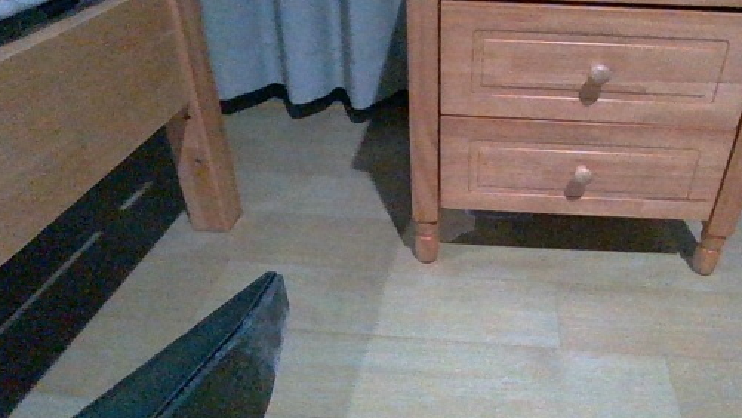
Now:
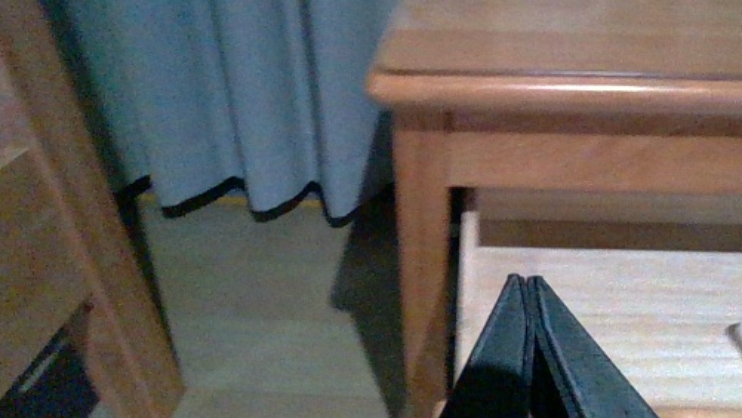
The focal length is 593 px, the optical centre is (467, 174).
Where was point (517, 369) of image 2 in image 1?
on the gripper
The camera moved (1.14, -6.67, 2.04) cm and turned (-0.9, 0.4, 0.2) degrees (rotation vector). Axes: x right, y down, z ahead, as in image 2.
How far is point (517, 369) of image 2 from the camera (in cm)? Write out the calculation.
Match in image 1: it moves with the camera, so can't triangulate
Depth by eye ≈ 7.6 cm
